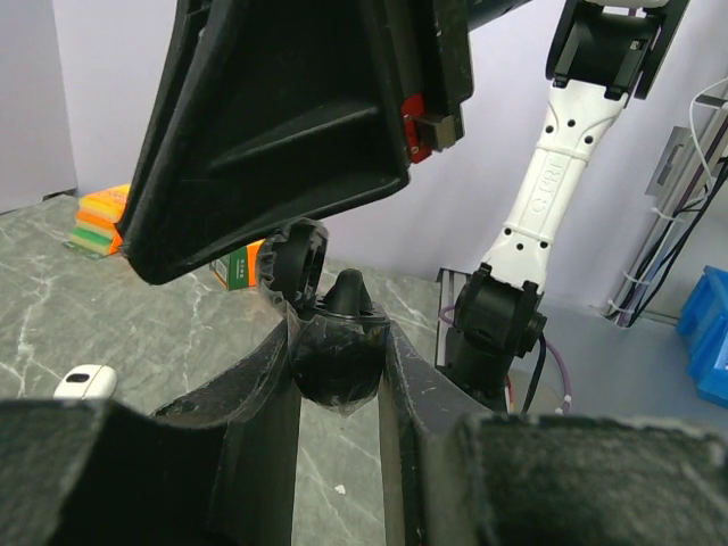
Is it the spot at <722, 371> or the spot at <46, 371> that's farther from the camera? the spot at <722, 371>
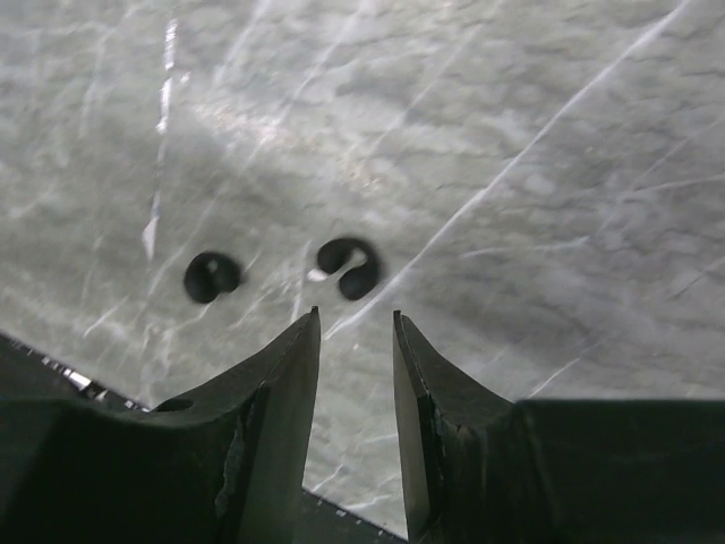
Is it the spot at <438, 33> or the spot at <198, 449> that's farther from the camera? the spot at <438, 33>
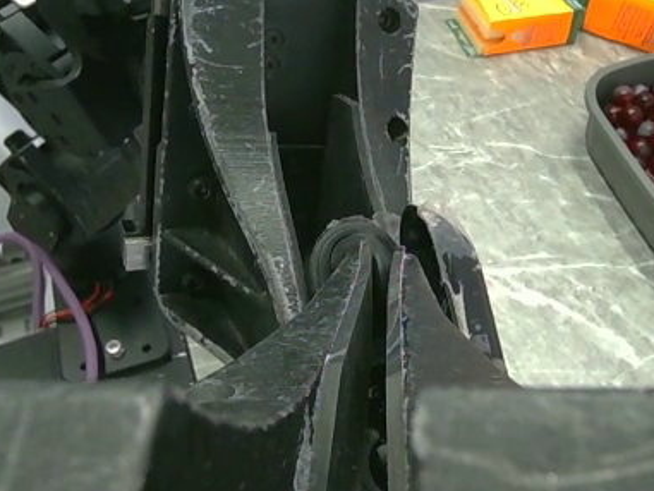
Is it the spot at <569, 169> or the spot at <33, 100> that's farther from the camera? the spot at <569, 169>
